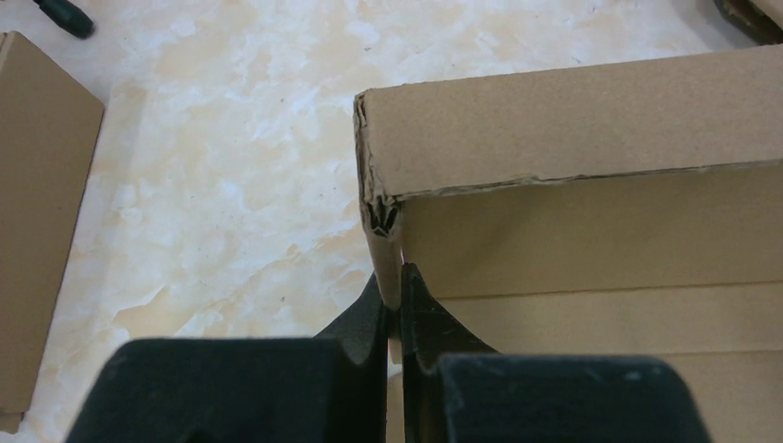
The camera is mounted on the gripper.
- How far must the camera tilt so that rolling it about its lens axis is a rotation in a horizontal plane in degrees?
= 22
